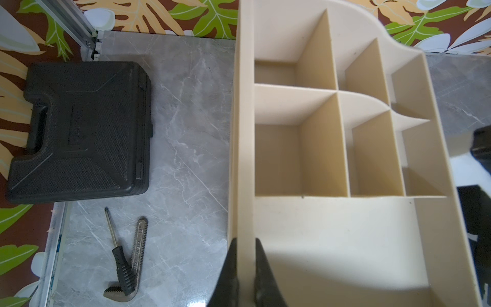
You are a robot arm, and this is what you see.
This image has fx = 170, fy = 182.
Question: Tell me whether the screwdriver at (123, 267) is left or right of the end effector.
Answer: left

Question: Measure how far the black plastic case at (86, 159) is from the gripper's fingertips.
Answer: ~316mm

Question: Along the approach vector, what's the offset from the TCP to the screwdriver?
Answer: ~114mm

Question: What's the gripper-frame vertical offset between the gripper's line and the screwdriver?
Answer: 205mm down

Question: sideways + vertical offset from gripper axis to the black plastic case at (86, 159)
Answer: 255mm left, 47mm down

